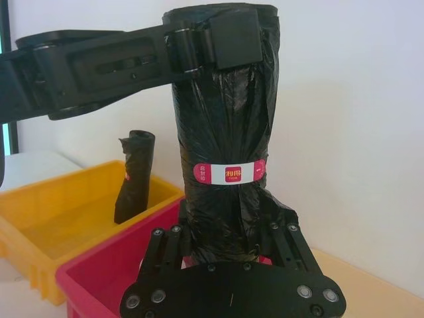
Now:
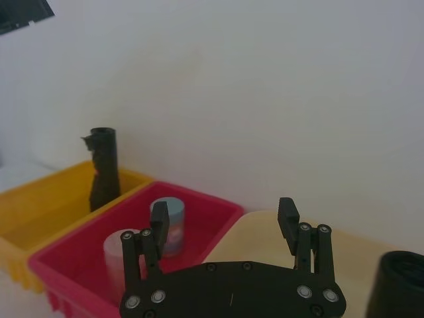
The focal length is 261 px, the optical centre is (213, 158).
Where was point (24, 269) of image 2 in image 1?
[46, 278]
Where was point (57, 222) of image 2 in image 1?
[79, 224]
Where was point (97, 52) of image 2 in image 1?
hidden
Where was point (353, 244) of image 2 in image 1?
[405, 304]
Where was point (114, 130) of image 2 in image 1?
[153, 136]
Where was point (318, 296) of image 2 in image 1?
on the gripper
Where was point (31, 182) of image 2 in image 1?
[58, 178]
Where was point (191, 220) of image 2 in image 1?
hidden
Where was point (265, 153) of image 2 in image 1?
[316, 186]
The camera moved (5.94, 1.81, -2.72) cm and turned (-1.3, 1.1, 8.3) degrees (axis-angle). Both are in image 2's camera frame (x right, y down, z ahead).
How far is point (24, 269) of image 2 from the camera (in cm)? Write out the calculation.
In image 1: (46, 278)
Lens distortion: small
Corrected for the turn = (46, 278) rotated by (1.3, -1.1, -8.3) degrees = (60, 295)
Disparity in x = 60 - 24 = 36 px
Pixels from centre = 60 - 213 = -153 px
Depth = (focal length × move right - pixels from centre × move ahead) / disparity = (261 × 5.94 - (-153) × (-2.72)) / 36 = (1550.34 - 416.16) / 36 = 1134.18 / 36 = 31.5 cm
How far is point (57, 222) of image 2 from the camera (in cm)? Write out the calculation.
In image 1: (79, 224)
Lens distortion: small
Corrected for the turn = (79, 224) rotated by (1.3, -1.1, -8.3) degrees = (84, 237)
Disparity in x = 84 - 57 = 27 px
Pixels from centre = 84 - 213 = -129 px
Depth = (focal length × move right - pixels from centre × move ahead) / disparity = (261 × 5.94 - (-129) × (-2.72)) / 27 = (1550.34 - 350.88) / 27 = 1199.46 / 27 = 44.4 cm
